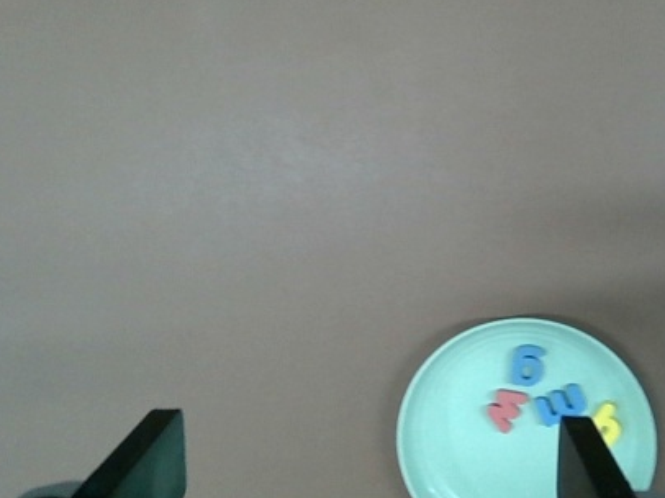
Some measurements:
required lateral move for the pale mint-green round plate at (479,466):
right
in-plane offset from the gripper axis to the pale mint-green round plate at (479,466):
right: 6 cm, then down: 18 cm
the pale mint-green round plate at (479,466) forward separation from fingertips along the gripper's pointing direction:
34 cm
